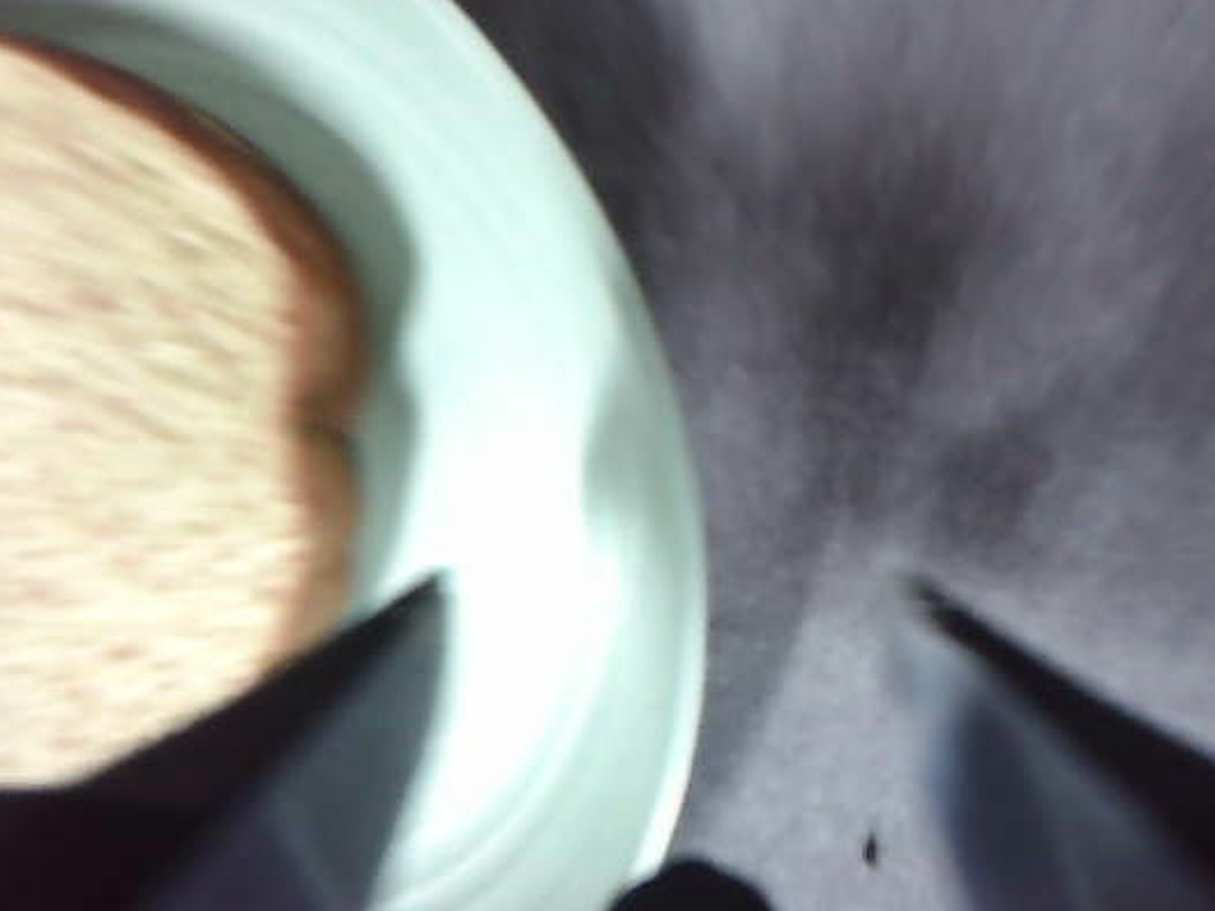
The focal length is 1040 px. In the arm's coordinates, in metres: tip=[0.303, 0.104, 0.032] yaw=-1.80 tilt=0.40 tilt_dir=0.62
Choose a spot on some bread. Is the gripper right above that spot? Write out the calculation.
Bread: at (144, 340)
Where the gripper would land: (678, 588)
Error right in the picture ≈ -0.079 m
Error up in the picture ≈ 0.030 m
Picture right, in the arm's axes = (cos(yaw), sin(yaw)) = (cos(-1.80), sin(-1.80)) = (-0.227, -0.974)
Picture up, in the arm's axes = (-sin(yaw), cos(yaw)) = (0.974, -0.227)
Move = error right · picture right + error up · picture up = -0.079 · (-0.227, -0.974) + 0.030 · (0.974, -0.227) = (0.047, 0.070) m
Goal = tip + move = (0.303, 0.104) + (0.047, 0.070) = (0.350, 0.174) m
Length of the move = √(0.047² + 0.070²) = 0.084 m
Lined up (within 0.02 m)? 0.084 ≥ 0.02, so no
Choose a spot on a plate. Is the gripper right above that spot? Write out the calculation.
Plate: at (524, 464)
Where the gripper would land: (678, 588)
Error right in the picture ≈ -0.029 m
Error up in the picture ≈ 0.012 m
Picture right, in the arm's axes = (cos(yaw), sin(yaw)) = (cos(-1.80), sin(-1.80)) = (-0.227, -0.974)
Picture up, in the arm's axes = (-sin(yaw), cos(yaw)) = (0.974, -0.227)
Move = error right · picture right + error up · picture up = -0.029 · (-0.227, -0.974) + 0.012 · (0.974, -0.227) = (0.018, 0.026) m
Goal = tip + move = (0.303, 0.104) + (0.018, 0.026) = (0.321, 0.130) m
Length of the move = √(0.018² + 0.026²) = 0.032 m
Lined up (within 0.02 m)? 0.032 ≥ 0.02, so no
